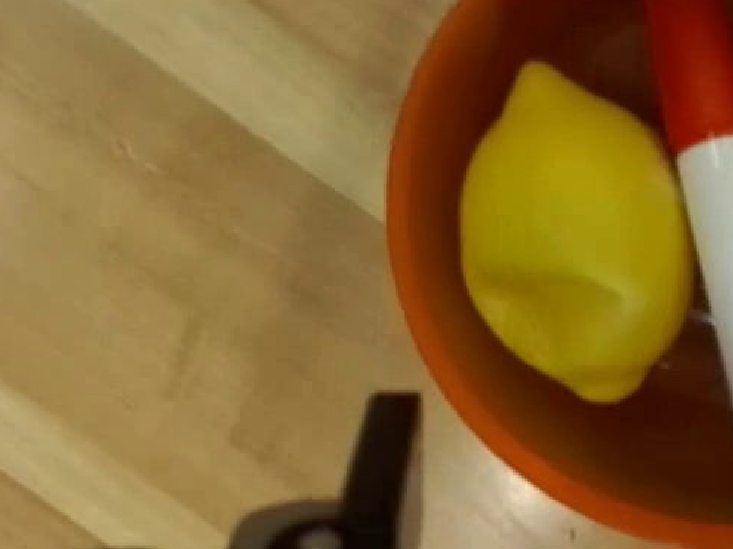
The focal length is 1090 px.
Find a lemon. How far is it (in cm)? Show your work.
Location: (574, 235)
Edges: (511, 350), (645, 124)
Apparent size = sqrt((645 - 511)^2 + (350 - 124)^2) = 263 px
Real size: about 5.0 cm
Distance = focal length * real size / apparent size = 1090 * 5.0 / 263 = 20.7 cm
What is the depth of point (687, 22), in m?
0.196
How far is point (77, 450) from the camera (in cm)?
30.5
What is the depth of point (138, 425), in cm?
29.8
